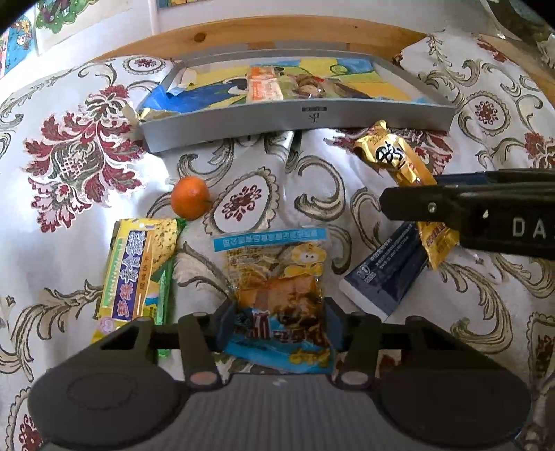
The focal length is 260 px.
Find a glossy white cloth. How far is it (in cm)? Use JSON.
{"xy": [76, 171], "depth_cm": 18.4}
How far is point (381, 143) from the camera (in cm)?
14.4
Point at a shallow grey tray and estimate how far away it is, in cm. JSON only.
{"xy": [186, 129], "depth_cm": 21.6}
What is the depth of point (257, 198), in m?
0.189
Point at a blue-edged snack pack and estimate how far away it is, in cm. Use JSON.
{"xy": [274, 270], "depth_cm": 14.8}
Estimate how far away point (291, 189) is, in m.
0.200
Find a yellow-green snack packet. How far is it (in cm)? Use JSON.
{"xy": [137, 282], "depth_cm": 15.6}
